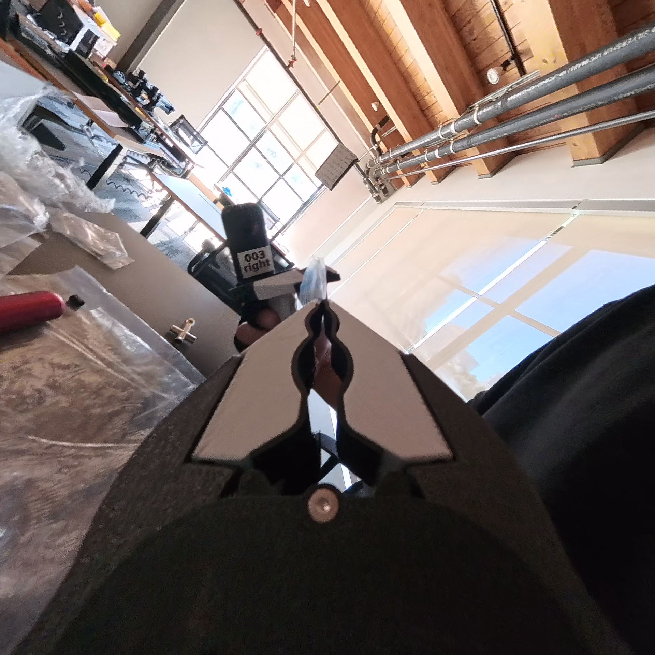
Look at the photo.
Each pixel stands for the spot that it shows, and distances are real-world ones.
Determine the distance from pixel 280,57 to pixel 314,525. 6.54 metres
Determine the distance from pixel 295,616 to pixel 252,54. 6.79 metres
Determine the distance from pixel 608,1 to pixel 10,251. 3.08 metres
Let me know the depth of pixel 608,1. 1.66 metres
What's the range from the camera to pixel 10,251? 0.20 metres
